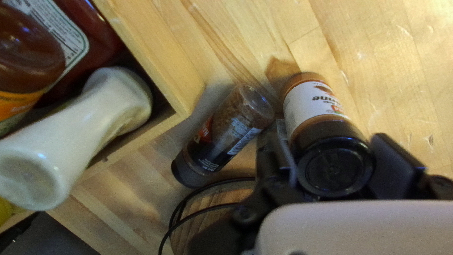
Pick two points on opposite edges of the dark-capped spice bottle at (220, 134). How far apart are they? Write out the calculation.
Real size ≈ 4.0 cm
Edges: (206, 122), (240, 150)
Size in the image = √((240 − 206)² + (150 − 122)²) = 44 px
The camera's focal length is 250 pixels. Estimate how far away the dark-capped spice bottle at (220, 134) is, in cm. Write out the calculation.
Distance from the camera = focal length × real size / size in the image = 250 × 4.0 / 44 = 22.7 cm
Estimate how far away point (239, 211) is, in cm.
10.2
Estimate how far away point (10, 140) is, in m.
0.11
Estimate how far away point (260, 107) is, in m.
0.21
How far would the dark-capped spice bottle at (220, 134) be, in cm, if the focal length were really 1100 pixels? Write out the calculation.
Distance from the camera = focal length × real size / size in the image = 1100 × 4.0 / 44 = 100.0 cm
